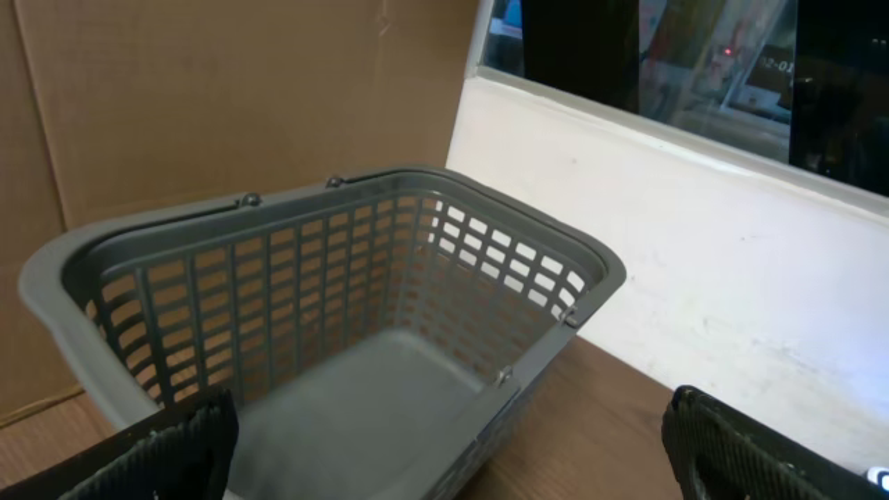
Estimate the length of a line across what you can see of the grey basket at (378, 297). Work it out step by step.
Real span ≈ 32.6 cm
Opposite edges: (53, 333), (574, 333)
Span in pixels = 574 - 53 = 521 px
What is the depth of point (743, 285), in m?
0.634
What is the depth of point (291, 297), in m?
0.485
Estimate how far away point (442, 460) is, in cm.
22.3
